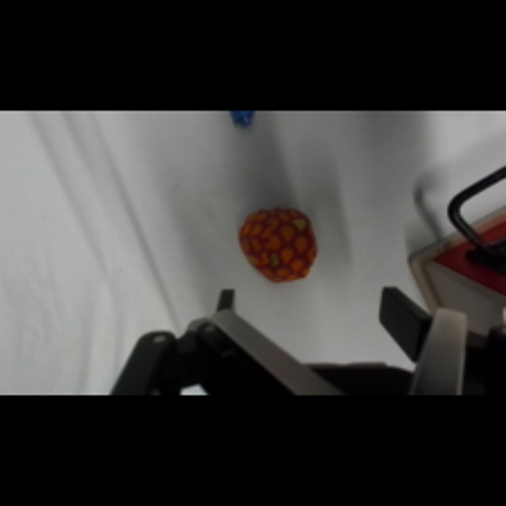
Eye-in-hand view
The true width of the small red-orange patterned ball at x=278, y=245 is six centimetres.
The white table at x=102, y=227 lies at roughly twenty-six centimetres from the camera.
